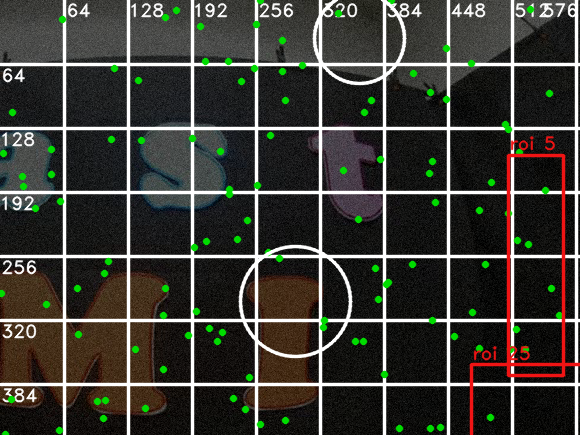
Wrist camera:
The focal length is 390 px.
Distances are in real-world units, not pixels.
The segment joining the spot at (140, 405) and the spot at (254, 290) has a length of 34 cm.
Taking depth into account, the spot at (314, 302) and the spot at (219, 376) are 26 cm apart.
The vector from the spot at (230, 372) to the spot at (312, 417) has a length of 21 cm.
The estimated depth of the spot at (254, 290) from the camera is 76 cm.
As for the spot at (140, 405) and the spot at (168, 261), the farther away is the spot at (168, 261).
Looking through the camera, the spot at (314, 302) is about 80 cm away.
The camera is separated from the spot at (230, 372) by 69 cm.
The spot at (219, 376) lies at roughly 68 cm from the camera.
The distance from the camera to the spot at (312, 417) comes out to 70 cm.
